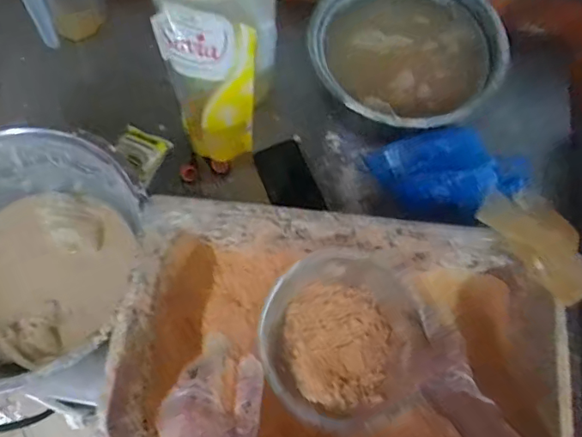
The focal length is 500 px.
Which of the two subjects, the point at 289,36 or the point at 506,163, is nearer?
the point at 506,163

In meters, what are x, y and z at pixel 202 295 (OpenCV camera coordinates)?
(-0.131, 0.115, 0.733)

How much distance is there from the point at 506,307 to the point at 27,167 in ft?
2.461

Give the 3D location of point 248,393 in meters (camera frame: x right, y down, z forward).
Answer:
(-0.045, 0.185, 0.516)

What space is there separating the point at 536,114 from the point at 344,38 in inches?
14.09

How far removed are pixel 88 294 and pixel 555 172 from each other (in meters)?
0.809

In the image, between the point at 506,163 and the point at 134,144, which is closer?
the point at 506,163

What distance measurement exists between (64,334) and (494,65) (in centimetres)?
77.5

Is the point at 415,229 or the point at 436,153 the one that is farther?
the point at 436,153

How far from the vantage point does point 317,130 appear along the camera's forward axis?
87.5 centimetres

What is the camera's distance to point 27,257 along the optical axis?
0.764 metres

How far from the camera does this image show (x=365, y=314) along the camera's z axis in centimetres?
64.4

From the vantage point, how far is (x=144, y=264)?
2.062 feet

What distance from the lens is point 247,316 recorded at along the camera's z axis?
2.395ft

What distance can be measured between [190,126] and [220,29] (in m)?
0.201

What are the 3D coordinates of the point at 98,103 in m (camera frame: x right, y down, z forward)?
(-0.369, -0.219, 0.975)

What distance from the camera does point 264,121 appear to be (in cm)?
92.9

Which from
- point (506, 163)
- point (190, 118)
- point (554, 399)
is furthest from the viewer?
point (190, 118)

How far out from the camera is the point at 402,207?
0.783m

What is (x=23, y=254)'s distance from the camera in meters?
0.766

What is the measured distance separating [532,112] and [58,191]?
806 mm

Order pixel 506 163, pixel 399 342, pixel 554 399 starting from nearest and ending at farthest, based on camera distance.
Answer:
pixel 554 399 < pixel 399 342 < pixel 506 163

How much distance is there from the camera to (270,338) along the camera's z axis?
1.914 feet
